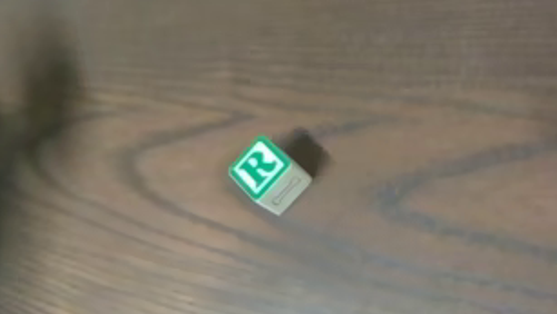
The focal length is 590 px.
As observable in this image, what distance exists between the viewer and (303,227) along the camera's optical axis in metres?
0.342

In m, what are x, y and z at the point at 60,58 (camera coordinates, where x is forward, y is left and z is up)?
(0.492, 0.189, 0.085)

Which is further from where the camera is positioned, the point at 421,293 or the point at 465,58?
the point at 465,58

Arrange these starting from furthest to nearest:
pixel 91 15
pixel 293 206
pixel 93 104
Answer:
pixel 91 15 → pixel 93 104 → pixel 293 206

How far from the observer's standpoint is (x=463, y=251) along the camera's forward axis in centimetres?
30.2

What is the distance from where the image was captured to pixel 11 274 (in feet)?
1.429

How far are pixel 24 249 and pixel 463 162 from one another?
324 mm

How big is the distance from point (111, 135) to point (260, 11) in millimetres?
142

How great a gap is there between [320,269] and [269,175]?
5.9 centimetres

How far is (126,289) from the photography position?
0.382m

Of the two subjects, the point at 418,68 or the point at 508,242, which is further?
the point at 418,68

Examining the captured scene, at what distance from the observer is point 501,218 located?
0.983 ft

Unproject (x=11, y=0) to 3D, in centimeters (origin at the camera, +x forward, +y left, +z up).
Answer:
(55.8, 26.5, 15.6)

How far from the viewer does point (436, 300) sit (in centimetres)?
29.9

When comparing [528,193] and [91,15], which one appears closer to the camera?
[528,193]

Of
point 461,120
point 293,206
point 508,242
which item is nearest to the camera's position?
point 508,242

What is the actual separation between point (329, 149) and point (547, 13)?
0.129m

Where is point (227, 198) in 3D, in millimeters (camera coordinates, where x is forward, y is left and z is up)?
(371, 33, -26)

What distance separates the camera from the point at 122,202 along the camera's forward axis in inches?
16.08

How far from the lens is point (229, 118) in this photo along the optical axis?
0.391 m

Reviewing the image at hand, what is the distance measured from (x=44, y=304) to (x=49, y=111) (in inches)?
6.43

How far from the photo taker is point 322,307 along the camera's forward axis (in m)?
0.321

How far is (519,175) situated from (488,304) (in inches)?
2.52
